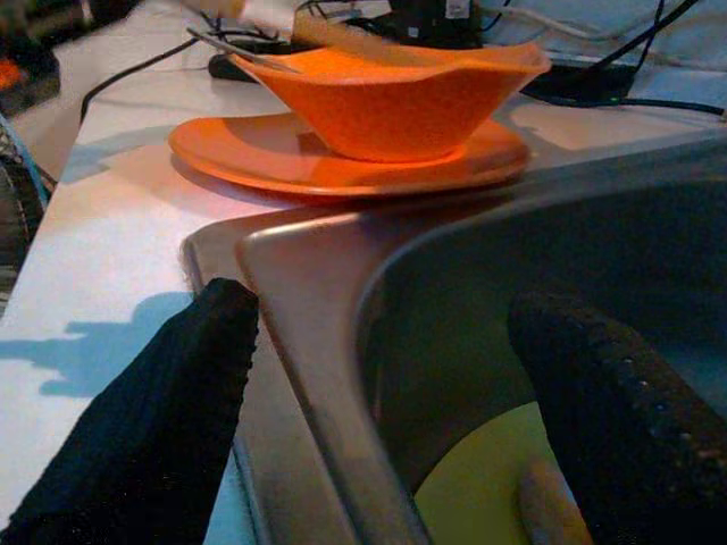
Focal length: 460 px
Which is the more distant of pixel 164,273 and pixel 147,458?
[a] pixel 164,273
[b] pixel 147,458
[a]
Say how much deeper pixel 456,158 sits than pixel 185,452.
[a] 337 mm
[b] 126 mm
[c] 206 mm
[c]
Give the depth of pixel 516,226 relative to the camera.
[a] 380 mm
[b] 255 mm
[b]
